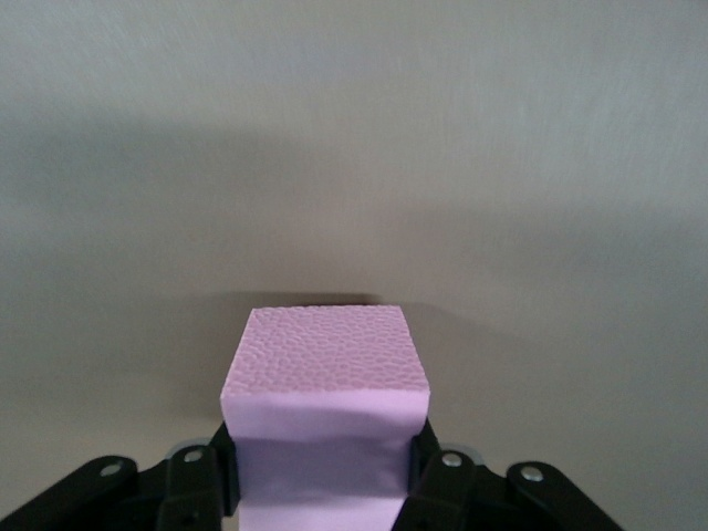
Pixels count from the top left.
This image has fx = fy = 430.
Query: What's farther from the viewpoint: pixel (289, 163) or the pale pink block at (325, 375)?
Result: pixel (289, 163)
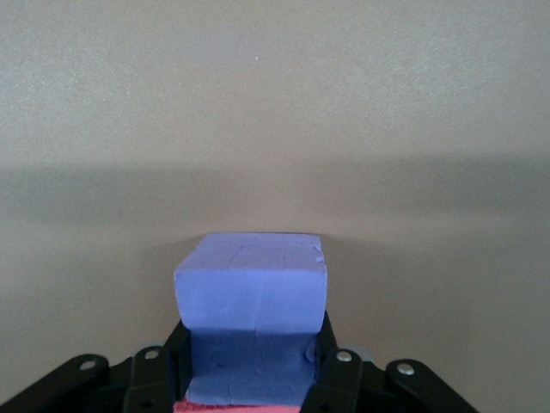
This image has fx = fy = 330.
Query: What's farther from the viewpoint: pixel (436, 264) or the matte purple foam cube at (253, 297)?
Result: pixel (436, 264)
